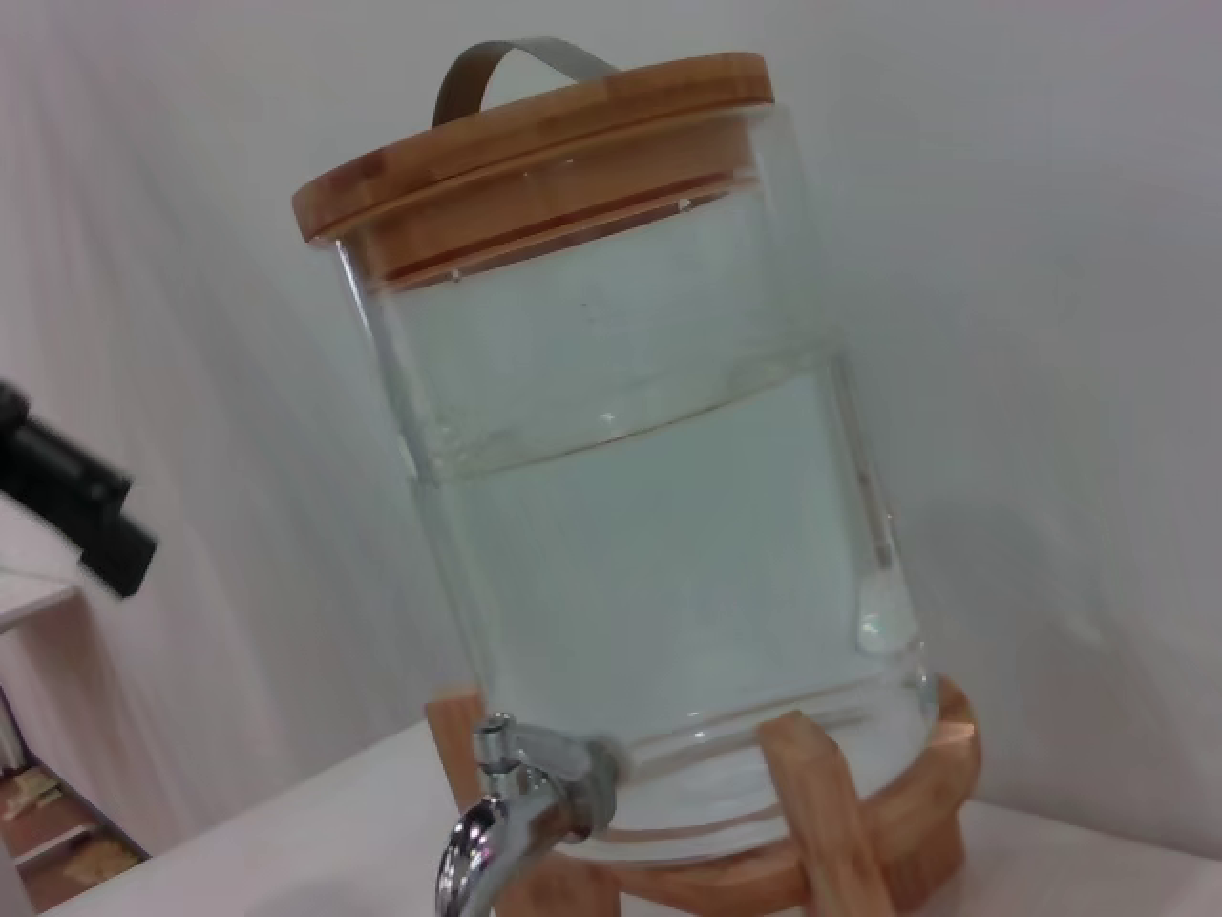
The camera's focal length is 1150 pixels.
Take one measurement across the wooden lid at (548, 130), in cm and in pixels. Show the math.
Physical size: about 14.3 cm
Endpoints: (294, 211), (764, 63)
Size in pixels = sqrt((764 - 294)^2 + (211 - 63)^2) = 493 px
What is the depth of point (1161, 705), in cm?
46.2
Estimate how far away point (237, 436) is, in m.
1.074
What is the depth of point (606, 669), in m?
0.348
